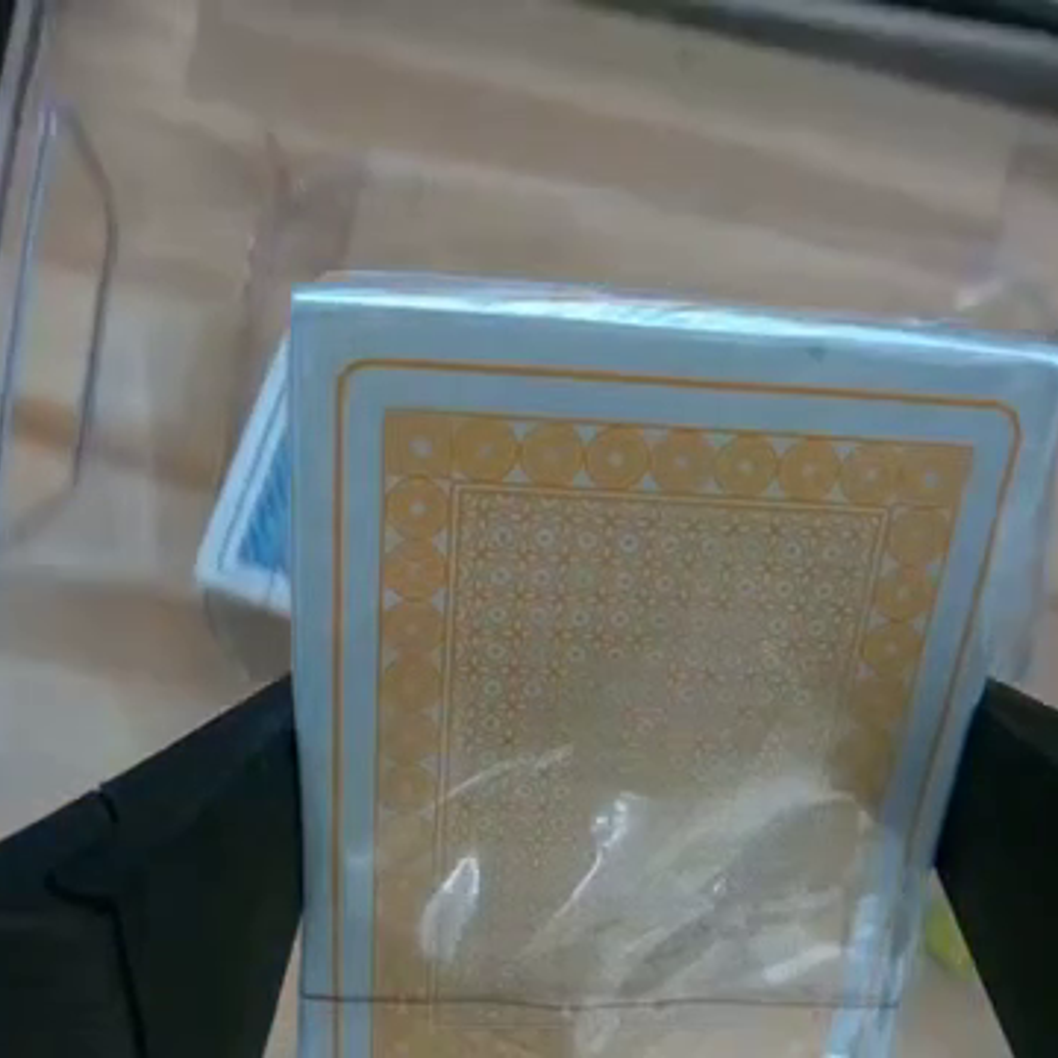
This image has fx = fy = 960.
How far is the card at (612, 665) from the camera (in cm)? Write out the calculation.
Physical size ~ 6.6 cm
Endpoints: (298, 665), (985, 665)
Size in the image = 985 - 298 = 687 px
Distance = focal length * physical size / size in the image = 960 * 6.6 / 687 = 9.2 cm
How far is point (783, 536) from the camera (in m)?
0.09
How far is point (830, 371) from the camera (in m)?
0.08
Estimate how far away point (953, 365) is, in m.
0.08
